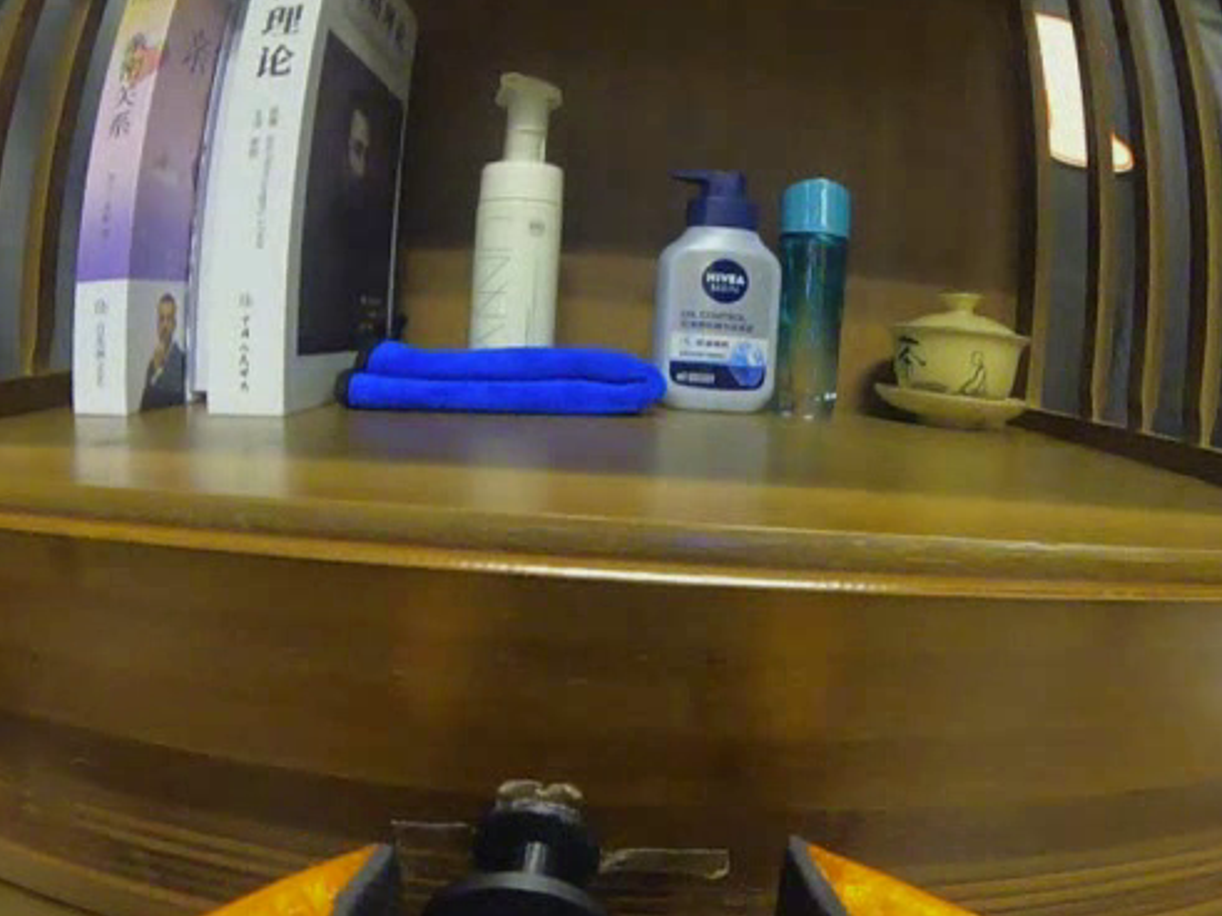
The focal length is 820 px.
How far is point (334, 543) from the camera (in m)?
0.16
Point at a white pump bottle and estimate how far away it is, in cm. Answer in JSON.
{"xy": [516, 187], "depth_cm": 36.5}
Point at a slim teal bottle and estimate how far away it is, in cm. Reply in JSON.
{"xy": [815, 212], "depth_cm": 36.9}
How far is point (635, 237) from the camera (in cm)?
46.7
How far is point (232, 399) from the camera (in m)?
0.29
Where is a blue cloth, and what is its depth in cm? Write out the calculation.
Position in the image: (516, 362)
Endpoints: (367, 359), (653, 367)
Span in the image = √((653 - 367)² + (367 - 359)²) = 286 px
Physical span ≈ 12.3 cm
Distance from the camera = focal length × physical span / span in the image = 820 × 12.3 / 286 = 35.3 cm
